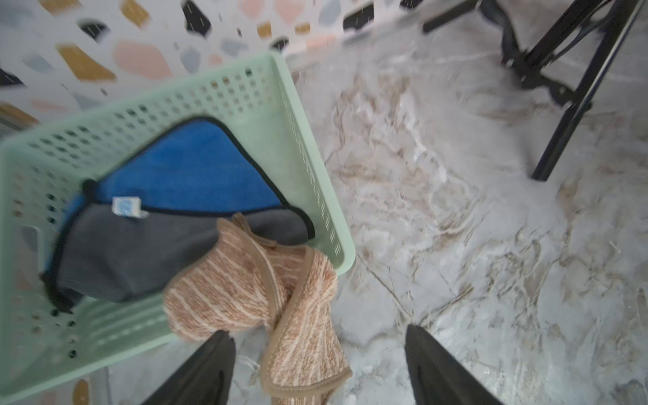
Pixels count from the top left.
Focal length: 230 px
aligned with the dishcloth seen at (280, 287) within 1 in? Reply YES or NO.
NO
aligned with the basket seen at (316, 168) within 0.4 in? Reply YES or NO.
NO
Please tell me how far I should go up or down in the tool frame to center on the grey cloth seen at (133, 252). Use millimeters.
down 78
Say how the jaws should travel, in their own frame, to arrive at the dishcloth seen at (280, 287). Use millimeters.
left 33, down 48, forward 75
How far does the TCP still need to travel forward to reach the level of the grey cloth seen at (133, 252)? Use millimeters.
158
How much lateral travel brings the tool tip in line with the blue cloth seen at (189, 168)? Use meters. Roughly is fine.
left 0.17
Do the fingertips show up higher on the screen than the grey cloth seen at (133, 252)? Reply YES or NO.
NO
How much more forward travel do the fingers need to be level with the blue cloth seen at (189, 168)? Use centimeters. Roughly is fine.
23
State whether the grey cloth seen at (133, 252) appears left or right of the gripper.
left
